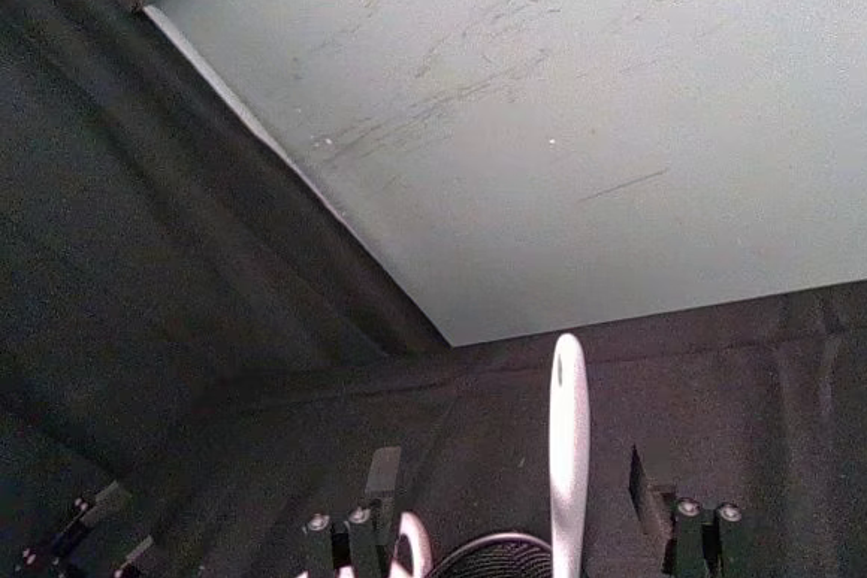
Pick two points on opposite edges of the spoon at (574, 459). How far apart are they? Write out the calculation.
Physical size: about 1.2 cm
Edge pixels: (549, 459), (589, 459)
Size in the image = 589 - 549 = 40 px
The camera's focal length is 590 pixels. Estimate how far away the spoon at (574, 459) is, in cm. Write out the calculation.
Depth = focal length * physical size / size in the image = 590 * 1.2 / 40 = 17.7 cm
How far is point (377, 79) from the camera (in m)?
0.780
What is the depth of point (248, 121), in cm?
91.2
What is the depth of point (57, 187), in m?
0.802
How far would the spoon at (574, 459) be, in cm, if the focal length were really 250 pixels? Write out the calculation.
Depth = focal length * physical size / size in the image = 250 * 1.2 / 40 = 7.5 cm
